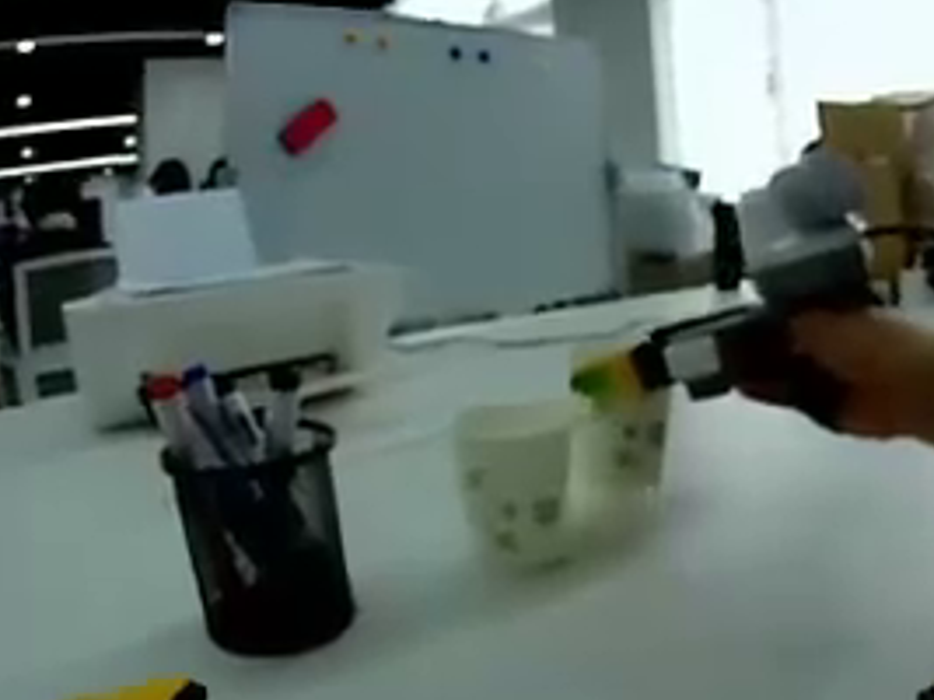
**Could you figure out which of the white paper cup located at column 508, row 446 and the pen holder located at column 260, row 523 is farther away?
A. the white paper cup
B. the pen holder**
A

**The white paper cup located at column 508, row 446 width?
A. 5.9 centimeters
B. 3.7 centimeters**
A

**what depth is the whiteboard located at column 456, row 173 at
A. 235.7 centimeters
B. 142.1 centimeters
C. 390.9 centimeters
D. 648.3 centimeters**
B

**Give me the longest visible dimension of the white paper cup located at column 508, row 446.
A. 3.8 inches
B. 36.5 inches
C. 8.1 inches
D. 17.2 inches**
A

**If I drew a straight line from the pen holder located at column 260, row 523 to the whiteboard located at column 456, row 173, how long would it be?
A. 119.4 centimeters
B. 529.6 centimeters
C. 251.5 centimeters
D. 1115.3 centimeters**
A

